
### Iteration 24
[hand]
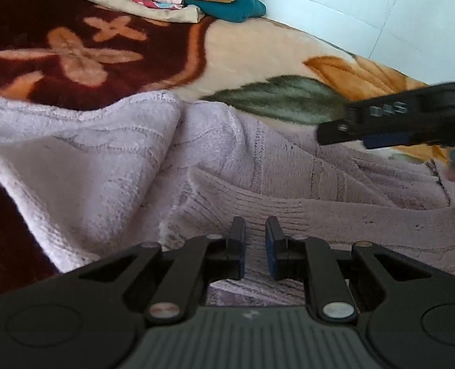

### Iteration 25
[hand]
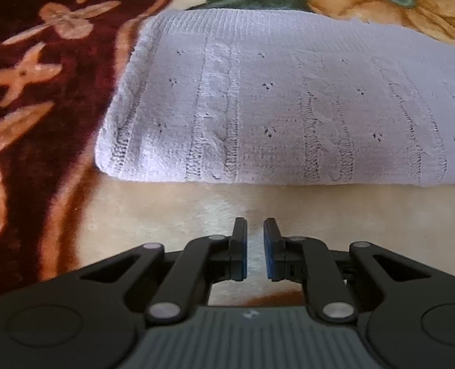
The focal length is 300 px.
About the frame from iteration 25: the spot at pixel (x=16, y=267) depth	156 millimeters
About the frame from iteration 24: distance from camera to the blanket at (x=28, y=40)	266 millimeters
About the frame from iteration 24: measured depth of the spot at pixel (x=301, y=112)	355 millimeters
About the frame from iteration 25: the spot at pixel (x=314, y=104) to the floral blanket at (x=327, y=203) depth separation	29 millimeters
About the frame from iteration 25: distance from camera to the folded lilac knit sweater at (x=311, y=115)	206 millimeters
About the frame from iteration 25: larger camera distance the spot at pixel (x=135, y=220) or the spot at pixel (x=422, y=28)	the spot at pixel (x=422, y=28)
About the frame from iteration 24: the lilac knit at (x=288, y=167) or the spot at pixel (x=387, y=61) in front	the lilac knit at (x=288, y=167)
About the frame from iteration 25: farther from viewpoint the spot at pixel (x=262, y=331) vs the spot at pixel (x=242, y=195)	the spot at pixel (x=242, y=195)
